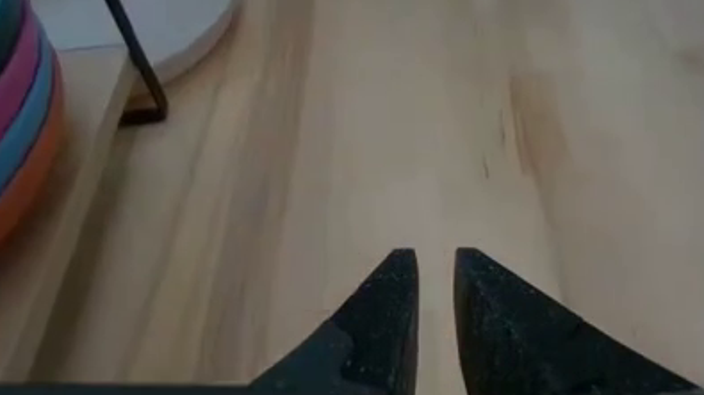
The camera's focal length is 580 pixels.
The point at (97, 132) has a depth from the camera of 250 mm.
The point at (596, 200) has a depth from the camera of 255 mm.
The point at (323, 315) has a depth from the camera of 235 mm.
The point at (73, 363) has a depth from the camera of 233 mm.
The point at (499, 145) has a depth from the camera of 282 mm.
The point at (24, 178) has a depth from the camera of 195 mm.
